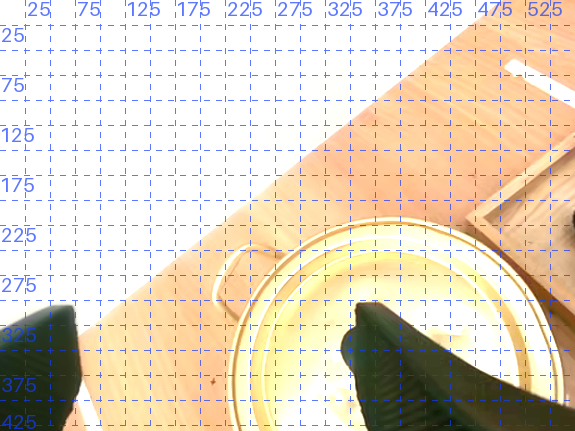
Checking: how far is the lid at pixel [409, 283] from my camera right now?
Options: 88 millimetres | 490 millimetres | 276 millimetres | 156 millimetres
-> 276 millimetres
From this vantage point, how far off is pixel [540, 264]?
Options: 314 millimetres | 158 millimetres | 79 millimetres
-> 314 millimetres
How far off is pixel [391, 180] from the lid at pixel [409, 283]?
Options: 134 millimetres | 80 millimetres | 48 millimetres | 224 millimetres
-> 134 millimetres
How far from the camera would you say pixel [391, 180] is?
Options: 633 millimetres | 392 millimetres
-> 392 millimetres
